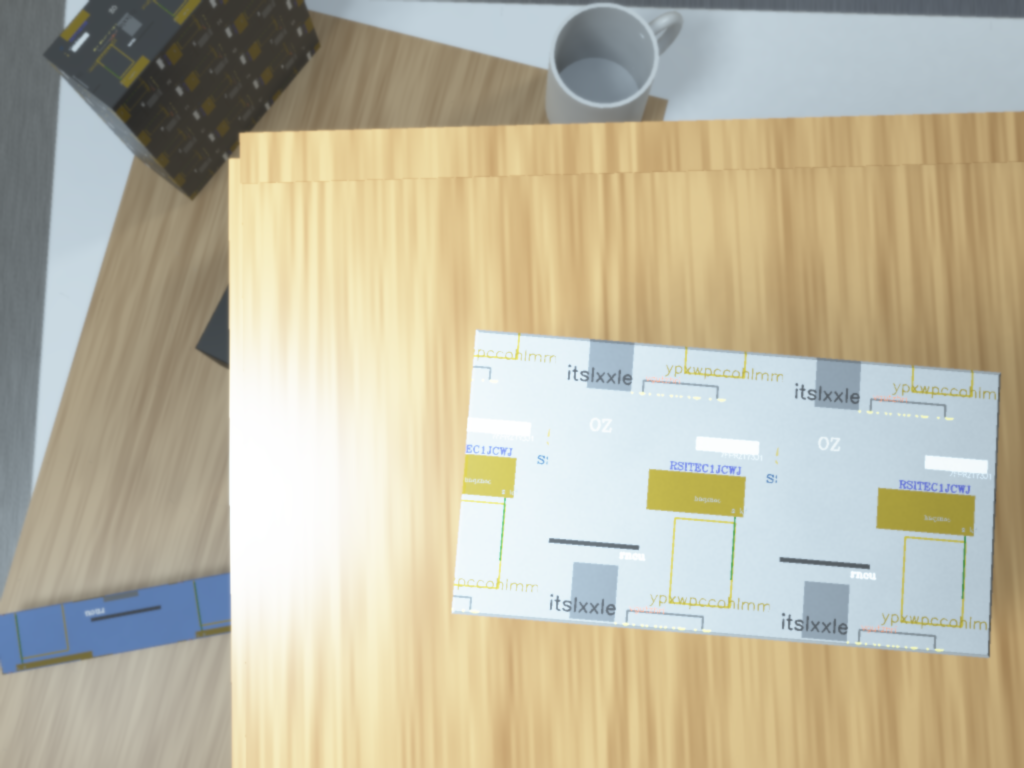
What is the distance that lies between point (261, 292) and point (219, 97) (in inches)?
23.38

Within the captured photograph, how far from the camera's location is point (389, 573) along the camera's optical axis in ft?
1.354

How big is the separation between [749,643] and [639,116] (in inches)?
27.00

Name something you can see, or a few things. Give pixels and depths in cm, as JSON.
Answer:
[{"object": "box", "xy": [729, 494], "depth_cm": 34.1}]

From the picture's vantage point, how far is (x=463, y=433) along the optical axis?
0.418 m

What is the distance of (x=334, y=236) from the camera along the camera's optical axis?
425 mm

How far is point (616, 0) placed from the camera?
6.304 feet

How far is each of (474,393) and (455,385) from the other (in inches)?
3.03

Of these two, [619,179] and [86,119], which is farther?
[86,119]

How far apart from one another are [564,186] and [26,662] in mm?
709

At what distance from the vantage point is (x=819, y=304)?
1.389ft

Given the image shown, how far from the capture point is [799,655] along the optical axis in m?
0.411

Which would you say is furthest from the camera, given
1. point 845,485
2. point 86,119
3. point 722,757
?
point 86,119

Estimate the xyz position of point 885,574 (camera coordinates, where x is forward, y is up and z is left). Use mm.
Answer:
(338, -46, -91)

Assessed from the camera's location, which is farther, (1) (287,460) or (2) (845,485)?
(1) (287,460)

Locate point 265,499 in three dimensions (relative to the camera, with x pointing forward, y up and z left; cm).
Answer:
(41.5, -3.4, 7.4)

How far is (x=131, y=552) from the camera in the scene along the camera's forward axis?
1033 mm

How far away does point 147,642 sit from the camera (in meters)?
0.984
